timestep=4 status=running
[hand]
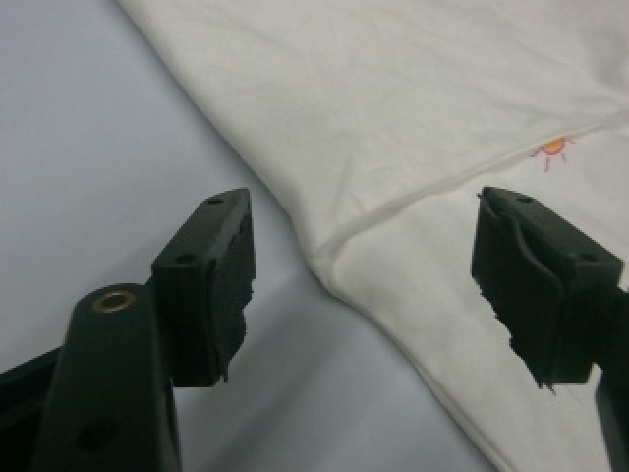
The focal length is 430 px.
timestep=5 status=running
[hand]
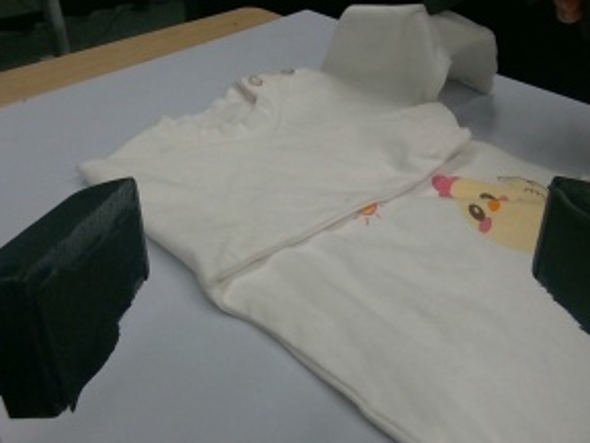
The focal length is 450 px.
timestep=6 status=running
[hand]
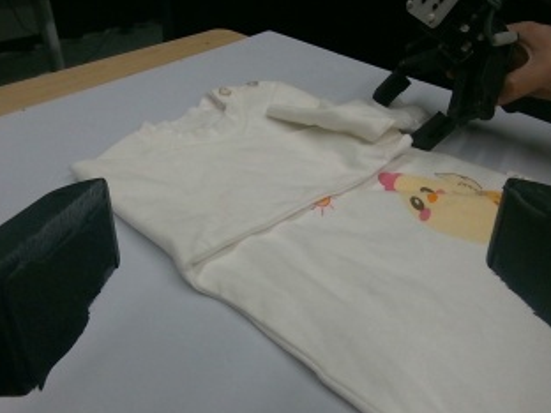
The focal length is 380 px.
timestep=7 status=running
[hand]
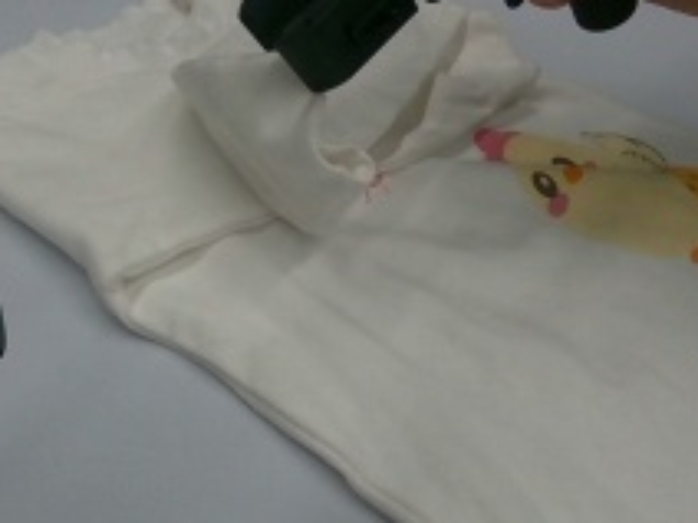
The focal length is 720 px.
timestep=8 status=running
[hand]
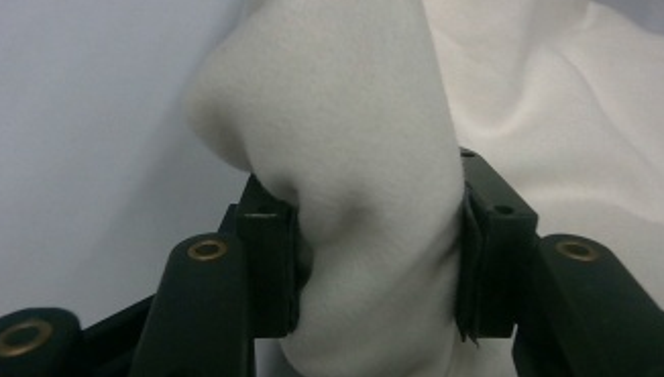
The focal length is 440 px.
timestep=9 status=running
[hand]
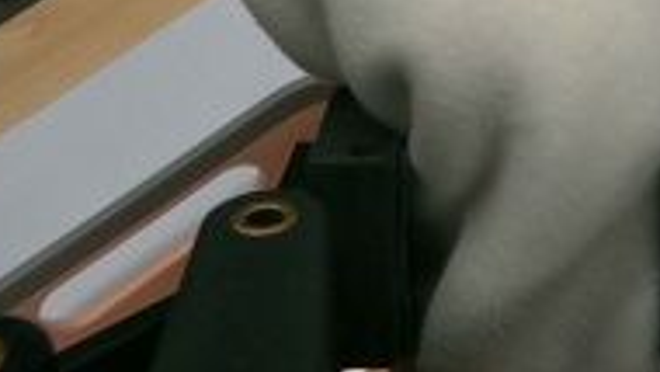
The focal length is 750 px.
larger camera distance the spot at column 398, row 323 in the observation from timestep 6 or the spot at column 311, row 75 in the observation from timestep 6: spot at column 311, row 75 in the observation from timestep 6
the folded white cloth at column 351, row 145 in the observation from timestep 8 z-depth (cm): 7.7
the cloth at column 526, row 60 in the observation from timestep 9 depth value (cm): 7.3
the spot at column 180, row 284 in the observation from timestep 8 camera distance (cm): 6.8
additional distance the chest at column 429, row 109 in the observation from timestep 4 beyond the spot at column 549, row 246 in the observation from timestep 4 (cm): 8.9
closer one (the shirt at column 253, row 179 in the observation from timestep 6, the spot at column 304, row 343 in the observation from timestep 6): spot at column 304, row 343 in the observation from timestep 6
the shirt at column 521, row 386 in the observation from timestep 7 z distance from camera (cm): 22.5
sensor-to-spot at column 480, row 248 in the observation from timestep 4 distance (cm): 9.7
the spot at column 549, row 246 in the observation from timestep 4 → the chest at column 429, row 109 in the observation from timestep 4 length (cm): 10.3
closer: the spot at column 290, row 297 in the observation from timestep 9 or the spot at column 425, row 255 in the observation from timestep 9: spot at column 290, row 297 in the observation from timestep 9
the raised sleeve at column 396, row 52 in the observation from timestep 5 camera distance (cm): 39.1
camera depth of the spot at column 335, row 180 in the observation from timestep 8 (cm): 7.9
